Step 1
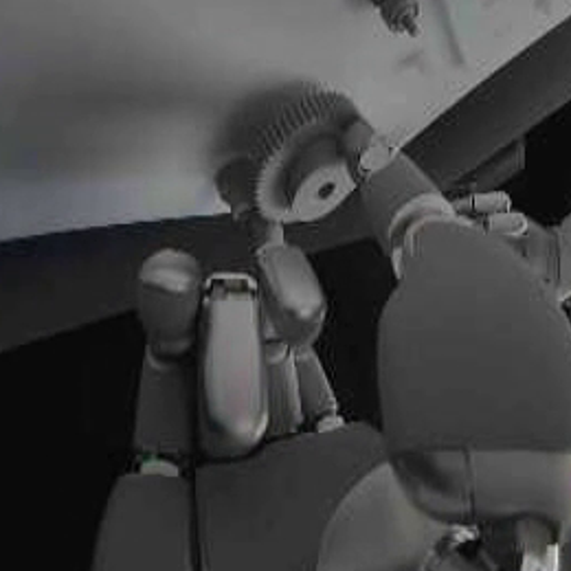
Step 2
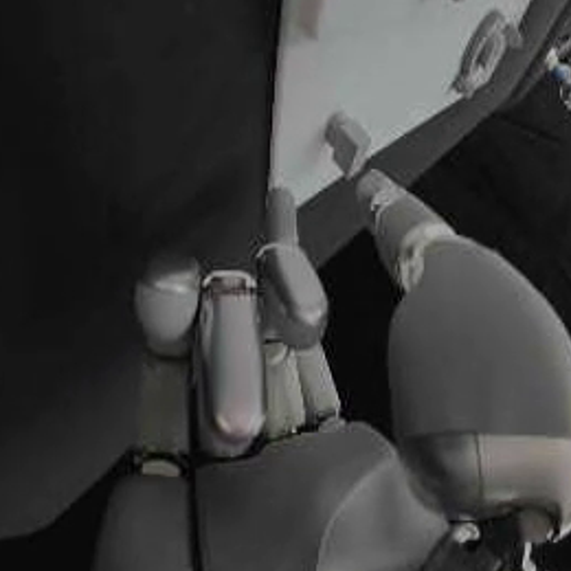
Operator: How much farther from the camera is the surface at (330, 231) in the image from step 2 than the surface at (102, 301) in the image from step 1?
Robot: 7.5 centimeters
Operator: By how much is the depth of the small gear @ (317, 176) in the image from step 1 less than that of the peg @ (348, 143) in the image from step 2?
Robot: 2.2 centimeters
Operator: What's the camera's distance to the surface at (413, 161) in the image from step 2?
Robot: roughly 35.3 centimeters
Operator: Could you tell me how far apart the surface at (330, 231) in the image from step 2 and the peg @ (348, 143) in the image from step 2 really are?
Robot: roughly 16.4 centimeters
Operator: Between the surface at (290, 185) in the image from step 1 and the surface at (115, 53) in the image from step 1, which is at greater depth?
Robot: the surface at (290, 185) in the image from step 1
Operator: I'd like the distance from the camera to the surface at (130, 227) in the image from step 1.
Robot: roughly 16.3 centimeters
